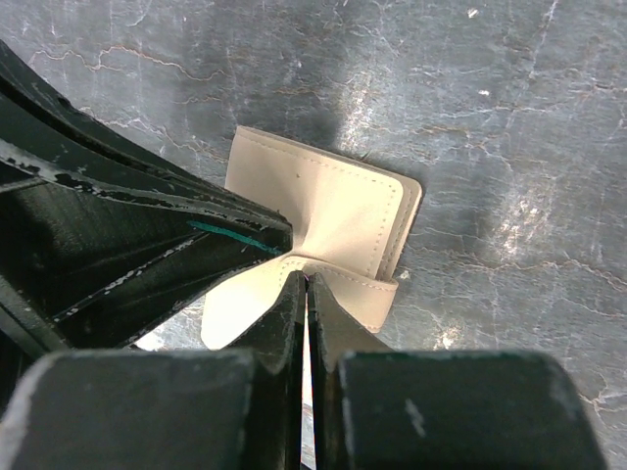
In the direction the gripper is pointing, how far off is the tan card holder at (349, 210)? Roughly 0.7 in.
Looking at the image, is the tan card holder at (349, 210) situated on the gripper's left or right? Right.
